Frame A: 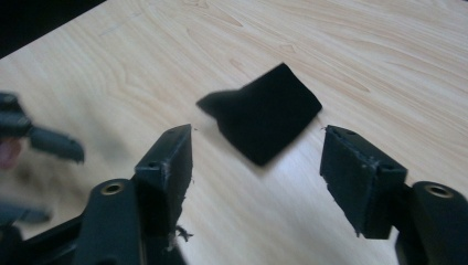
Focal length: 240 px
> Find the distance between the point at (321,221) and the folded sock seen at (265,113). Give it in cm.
9.8 cm.
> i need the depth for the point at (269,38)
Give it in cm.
29.9 cm.
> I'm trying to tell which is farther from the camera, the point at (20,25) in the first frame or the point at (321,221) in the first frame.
The point at (20,25) in the first frame.
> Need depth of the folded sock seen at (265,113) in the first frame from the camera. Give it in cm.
21.0 cm.
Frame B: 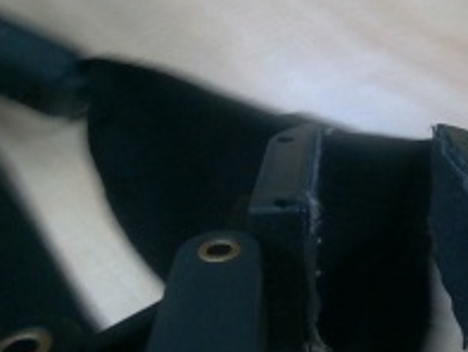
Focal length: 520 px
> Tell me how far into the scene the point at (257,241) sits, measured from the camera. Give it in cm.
7.5 cm.
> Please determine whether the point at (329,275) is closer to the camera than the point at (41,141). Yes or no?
Yes.
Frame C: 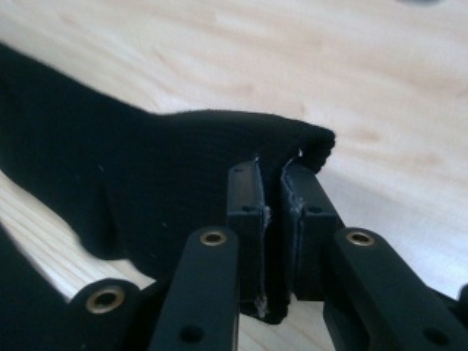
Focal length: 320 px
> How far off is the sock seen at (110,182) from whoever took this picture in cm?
19.0 cm.
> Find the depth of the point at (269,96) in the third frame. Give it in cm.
22.7 cm.
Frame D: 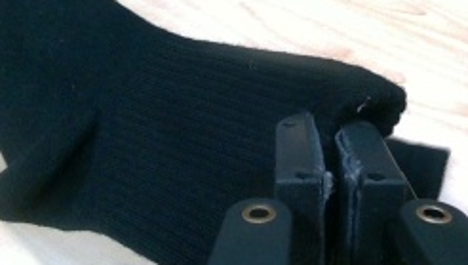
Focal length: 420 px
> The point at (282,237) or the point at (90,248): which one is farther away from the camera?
The point at (90,248).
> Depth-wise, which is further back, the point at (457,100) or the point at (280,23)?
The point at (280,23).
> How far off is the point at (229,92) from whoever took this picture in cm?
12.2 cm.
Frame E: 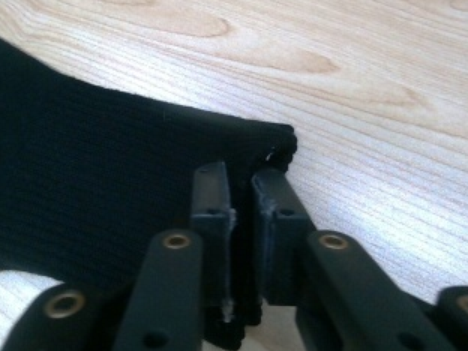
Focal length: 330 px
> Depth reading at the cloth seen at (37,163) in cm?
10.4 cm.
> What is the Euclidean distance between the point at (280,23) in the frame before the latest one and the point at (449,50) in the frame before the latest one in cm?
11.9 cm.
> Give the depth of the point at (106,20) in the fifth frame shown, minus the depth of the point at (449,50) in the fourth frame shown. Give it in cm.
-10.7 cm.
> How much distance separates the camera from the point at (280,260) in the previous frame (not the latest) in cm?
6.0 cm.
